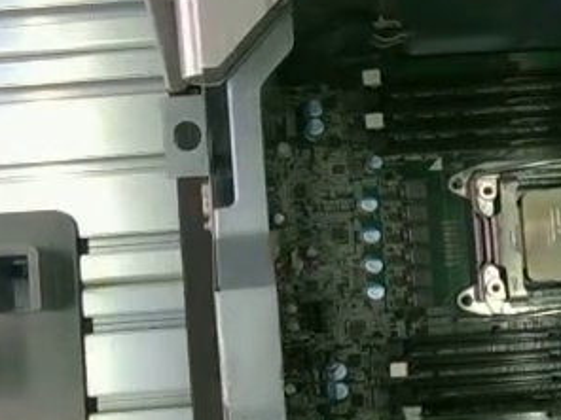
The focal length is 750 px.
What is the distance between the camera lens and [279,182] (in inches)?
14.27

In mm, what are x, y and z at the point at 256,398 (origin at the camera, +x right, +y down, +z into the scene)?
(-7, 52, 202)

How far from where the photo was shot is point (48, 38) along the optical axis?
38.1 cm

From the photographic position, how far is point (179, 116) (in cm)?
22.6

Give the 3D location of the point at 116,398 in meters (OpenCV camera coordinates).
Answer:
(-0.081, 0.093, 0.362)

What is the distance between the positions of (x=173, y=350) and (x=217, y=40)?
0.19m

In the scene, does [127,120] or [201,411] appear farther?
[127,120]

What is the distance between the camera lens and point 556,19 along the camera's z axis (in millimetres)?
347

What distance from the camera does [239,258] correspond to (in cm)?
21.4

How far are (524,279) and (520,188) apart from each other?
0.144 ft

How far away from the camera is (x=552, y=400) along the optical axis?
35.9 centimetres

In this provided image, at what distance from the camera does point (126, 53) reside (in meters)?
0.38

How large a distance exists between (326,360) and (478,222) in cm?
9.7

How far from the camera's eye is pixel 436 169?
369mm

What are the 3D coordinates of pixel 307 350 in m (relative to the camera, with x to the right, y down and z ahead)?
(0.013, 0.067, 0.352)

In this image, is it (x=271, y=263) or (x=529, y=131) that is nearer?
(x=271, y=263)

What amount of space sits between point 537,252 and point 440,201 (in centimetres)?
5.1

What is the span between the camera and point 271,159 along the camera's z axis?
0.36 m

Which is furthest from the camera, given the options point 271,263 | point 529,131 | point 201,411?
point 529,131

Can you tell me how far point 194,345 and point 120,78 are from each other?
0.14m

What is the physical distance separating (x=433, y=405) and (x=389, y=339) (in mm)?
37

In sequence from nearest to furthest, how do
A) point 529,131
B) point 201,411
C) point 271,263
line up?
point 271,263 → point 201,411 → point 529,131
